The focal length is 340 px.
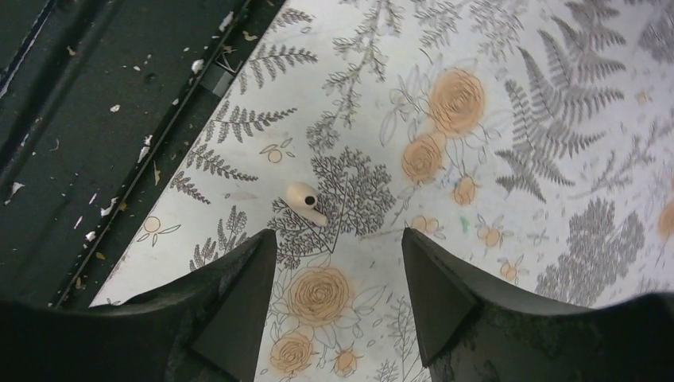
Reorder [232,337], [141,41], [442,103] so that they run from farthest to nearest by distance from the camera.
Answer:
[442,103], [141,41], [232,337]

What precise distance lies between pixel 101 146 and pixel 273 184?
84mm

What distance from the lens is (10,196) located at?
15.7cm

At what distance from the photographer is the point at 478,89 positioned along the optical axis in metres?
0.215

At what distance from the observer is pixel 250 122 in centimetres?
18.1

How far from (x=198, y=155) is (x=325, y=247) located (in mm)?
88

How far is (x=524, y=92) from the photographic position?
0.738ft

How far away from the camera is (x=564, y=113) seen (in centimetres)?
23.7

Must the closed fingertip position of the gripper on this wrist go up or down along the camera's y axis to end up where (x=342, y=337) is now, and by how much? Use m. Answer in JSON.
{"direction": "down", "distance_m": 0.075}

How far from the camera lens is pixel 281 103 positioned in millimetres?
184

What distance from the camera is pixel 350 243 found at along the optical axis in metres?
0.212

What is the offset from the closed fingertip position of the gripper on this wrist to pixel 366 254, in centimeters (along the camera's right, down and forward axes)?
(1.8, 1.9, 6.8)

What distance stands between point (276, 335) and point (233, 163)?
109 mm

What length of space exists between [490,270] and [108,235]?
242 mm

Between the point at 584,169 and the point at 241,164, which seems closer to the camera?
the point at 241,164

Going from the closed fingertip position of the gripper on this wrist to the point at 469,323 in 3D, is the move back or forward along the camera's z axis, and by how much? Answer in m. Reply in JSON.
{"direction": "back", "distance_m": 0.077}

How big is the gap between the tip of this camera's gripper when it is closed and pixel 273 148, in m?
0.068

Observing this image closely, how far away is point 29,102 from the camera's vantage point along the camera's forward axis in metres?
0.152

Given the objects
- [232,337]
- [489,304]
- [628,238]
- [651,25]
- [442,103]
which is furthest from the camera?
[628,238]

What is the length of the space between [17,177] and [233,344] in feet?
0.473

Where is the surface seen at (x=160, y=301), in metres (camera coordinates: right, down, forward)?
(-0.038, 0.023, 0.073)

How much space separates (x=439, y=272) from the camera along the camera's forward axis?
0.307ft

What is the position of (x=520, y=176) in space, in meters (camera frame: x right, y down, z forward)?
(0.126, -0.013, 0.238)

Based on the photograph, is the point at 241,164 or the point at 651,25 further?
the point at 651,25

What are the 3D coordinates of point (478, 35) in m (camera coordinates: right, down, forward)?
(0.084, -0.097, 0.207)

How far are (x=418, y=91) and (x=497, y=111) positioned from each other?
0.195 feet

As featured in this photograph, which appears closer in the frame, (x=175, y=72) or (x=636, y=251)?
(x=175, y=72)
